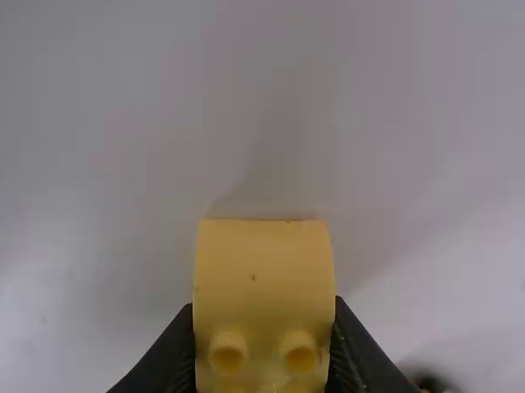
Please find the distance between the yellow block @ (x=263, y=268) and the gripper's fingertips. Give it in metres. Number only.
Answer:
0.025
